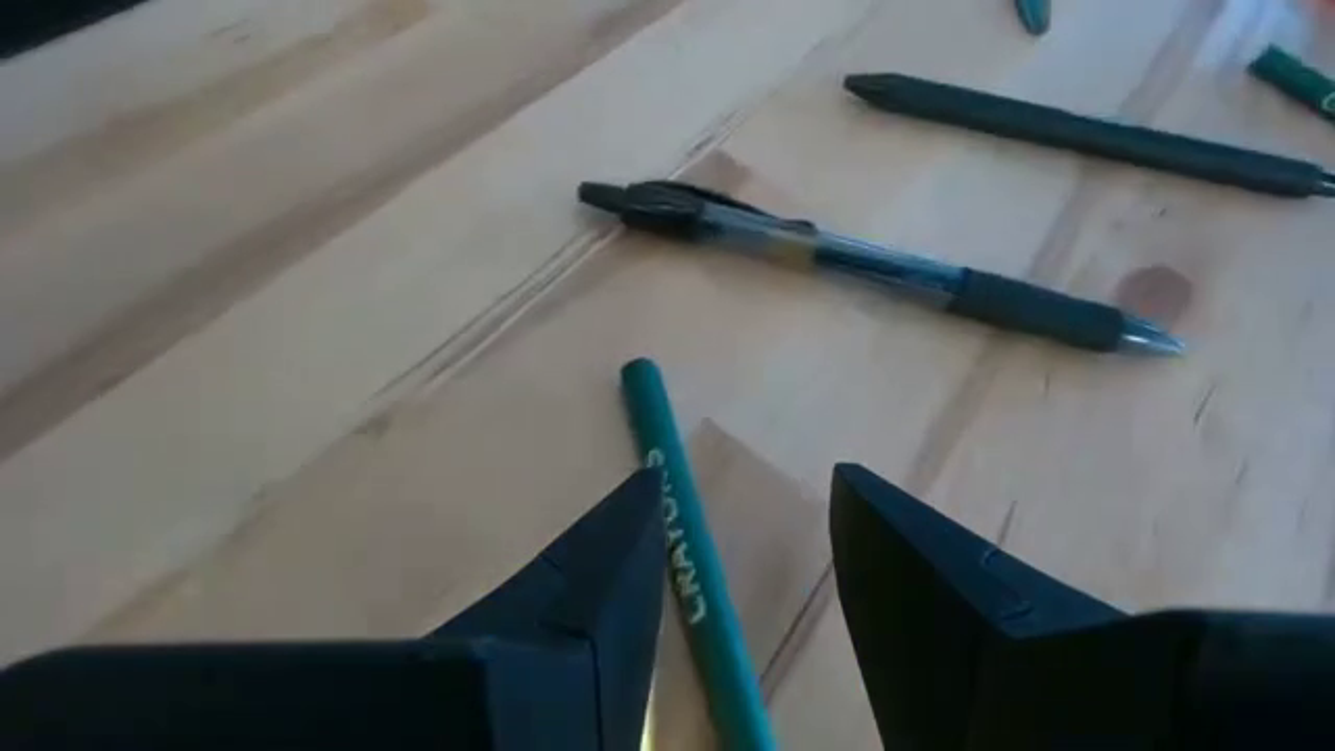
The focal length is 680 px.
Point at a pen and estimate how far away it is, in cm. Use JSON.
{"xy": [664, 207], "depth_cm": 16.4}
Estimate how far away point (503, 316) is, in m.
0.15
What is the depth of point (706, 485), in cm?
14.0
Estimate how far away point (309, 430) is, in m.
0.14
